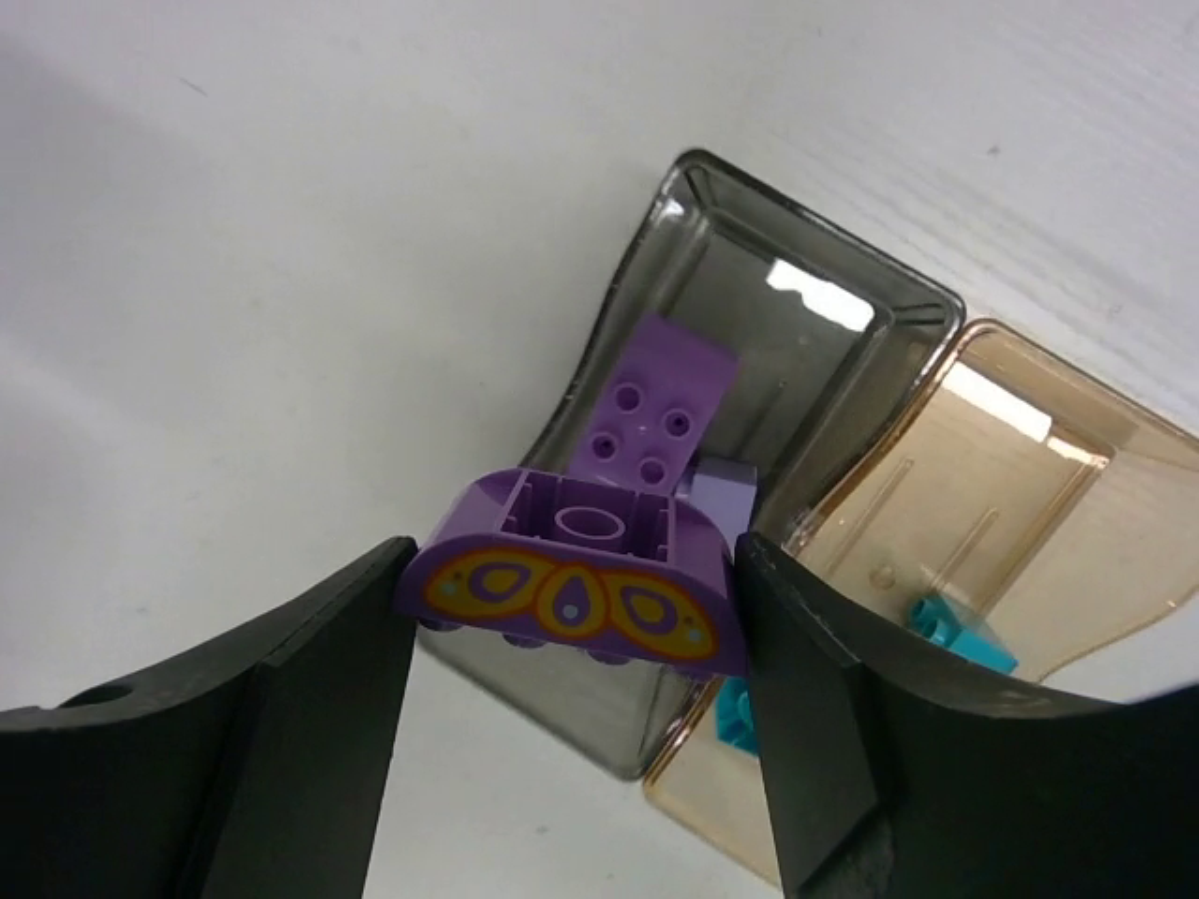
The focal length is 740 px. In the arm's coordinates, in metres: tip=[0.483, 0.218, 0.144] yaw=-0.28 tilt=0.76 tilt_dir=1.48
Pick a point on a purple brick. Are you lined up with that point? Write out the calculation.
Purple brick: at (585, 544)
Going straight down, the gripper lands at: (577, 550)
Gap right in the picture ≈ 0.006 m
Gap up in the picture ≈ 0.006 m
Picture right, in the arm's axes = (cos(yaw), sin(yaw)) = (cos(-0.28), sin(-0.28)) = (0.961, -0.276)
Picture up, in the arm's axes = (-sin(yaw), cos(yaw)) = (0.276, 0.961)
Move = gap right × picture right + gap up × picture up = 0.006 × (0.961, -0.276) + 0.006 × (0.276, 0.961) = (0.007, 0.004) m
New position = tip + move = (0.483, 0.218) + (0.007, 0.004) = (0.490, 0.222) m
Length of the move = √(0.007² + 0.004²) = 0.008 m
Lined up (within 0.02 m)? 0.008 < 0.02, so yes
